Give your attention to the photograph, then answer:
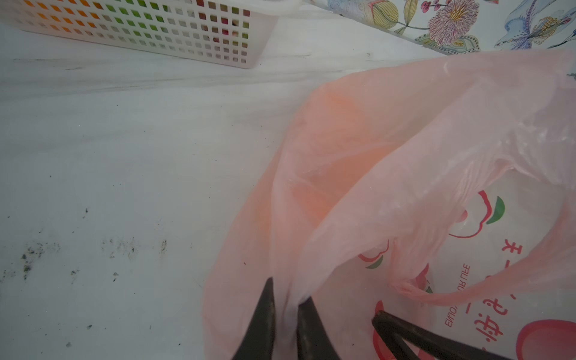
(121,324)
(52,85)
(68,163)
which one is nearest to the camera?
(121,324)

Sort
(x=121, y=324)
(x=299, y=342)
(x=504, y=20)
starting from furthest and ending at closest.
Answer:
(x=504, y=20) → (x=121, y=324) → (x=299, y=342)

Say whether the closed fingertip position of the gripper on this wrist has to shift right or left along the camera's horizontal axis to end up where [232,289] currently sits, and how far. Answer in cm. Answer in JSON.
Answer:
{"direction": "left", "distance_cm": 4.9}

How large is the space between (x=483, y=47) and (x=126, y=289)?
747 millimetres

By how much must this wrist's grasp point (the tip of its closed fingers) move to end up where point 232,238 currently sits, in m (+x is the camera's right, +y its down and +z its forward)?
(-0.054, 0.009, 0.109)

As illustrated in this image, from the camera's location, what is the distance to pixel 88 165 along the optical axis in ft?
0.645

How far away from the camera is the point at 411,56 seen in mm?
389

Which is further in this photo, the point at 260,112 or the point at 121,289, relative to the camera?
the point at 260,112

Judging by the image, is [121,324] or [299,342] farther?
[121,324]

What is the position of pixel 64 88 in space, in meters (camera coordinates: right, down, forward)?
(-0.236, -0.087, 0.215)

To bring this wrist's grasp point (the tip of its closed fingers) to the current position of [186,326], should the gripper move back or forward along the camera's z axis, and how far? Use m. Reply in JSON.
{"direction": "forward", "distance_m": 0.078}

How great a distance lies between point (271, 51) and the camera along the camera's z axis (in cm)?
30.5

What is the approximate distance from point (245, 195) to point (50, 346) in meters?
0.180

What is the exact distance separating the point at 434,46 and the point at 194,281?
2.046 ft

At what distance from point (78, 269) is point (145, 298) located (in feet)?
0.195

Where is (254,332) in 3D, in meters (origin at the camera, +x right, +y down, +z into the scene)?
(-0.010, 0.046, 0.063)

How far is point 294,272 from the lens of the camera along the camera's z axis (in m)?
0.091

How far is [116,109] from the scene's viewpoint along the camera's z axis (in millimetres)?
221

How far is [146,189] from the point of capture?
202mm

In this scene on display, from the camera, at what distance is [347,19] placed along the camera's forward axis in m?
0.381

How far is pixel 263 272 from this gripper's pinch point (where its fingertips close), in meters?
0.112

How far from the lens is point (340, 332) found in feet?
0.645

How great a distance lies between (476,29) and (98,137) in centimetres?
68.7

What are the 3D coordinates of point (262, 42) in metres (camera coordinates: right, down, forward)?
(-0.026, -0.142, 0.229)

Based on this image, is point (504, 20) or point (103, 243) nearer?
point (103, 243)

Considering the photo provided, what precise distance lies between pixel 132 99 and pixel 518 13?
694 mm

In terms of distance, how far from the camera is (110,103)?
22.2 cm
